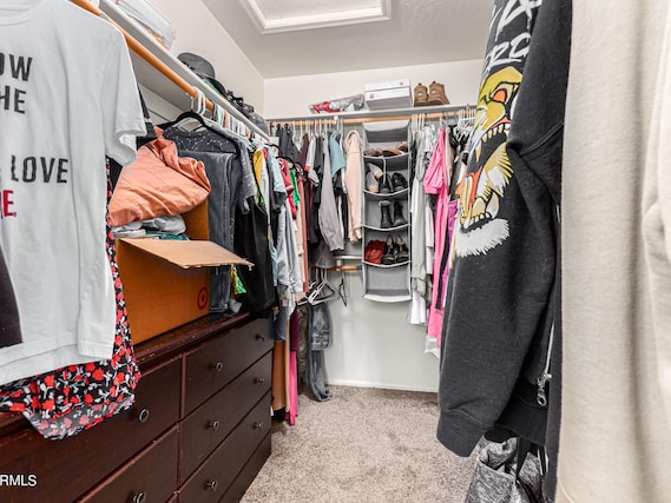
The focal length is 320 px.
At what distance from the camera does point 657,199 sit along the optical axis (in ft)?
0.87

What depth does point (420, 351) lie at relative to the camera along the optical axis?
2.52 m

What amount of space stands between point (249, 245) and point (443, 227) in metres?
1.21

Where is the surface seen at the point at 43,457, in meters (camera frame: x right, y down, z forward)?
(-0.54, 0.38, 0.59)

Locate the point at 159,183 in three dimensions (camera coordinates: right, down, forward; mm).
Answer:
(-506, -197, 926)

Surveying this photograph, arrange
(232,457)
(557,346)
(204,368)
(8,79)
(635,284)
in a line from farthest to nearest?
1. (232,457)
2. (204,368)
3. (8,79)
4. (557,346)
5. (635,284)

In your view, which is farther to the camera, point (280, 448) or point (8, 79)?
point (280, 448)

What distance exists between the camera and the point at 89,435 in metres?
0.68

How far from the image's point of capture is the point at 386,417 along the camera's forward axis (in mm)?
2093

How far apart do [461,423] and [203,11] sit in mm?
2386

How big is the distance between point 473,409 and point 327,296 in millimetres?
2029

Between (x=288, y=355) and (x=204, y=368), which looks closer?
(x=204, y=368)

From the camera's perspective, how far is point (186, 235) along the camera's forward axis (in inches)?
45.3

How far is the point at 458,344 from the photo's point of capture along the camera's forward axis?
1.58ft

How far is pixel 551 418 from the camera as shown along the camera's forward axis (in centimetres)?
40

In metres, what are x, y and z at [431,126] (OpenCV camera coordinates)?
(0.65, -0.85, 2.22)

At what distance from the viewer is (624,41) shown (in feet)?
1.01

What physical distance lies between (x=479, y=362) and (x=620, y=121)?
0.33m

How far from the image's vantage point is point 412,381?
2538 mm

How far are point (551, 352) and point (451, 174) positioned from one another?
1.78 m

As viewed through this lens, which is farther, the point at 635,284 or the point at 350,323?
the point at 350,323

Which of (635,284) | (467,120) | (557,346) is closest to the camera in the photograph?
(635,284)

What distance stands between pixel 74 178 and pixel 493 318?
781mm
